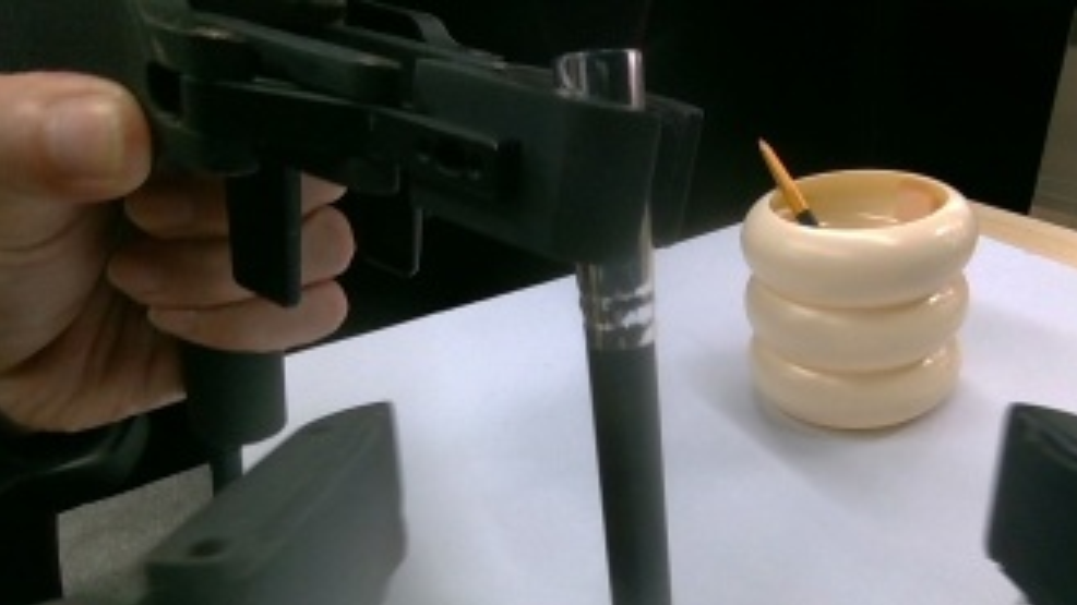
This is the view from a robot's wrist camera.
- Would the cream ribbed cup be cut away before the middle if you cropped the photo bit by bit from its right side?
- yes
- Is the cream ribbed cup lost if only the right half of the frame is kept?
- no
